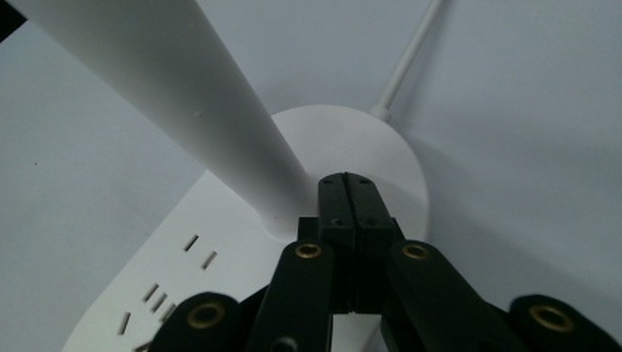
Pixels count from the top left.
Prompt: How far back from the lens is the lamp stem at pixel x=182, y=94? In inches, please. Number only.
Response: 2.3

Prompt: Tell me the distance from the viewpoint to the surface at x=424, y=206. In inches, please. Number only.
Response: 4.4

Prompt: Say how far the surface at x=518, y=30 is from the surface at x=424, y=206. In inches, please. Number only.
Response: 4.8

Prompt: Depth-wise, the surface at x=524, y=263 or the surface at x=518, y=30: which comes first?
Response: surface at x=524, y=263

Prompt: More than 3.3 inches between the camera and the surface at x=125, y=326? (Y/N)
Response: Y

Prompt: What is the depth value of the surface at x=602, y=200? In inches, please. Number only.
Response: 4.7

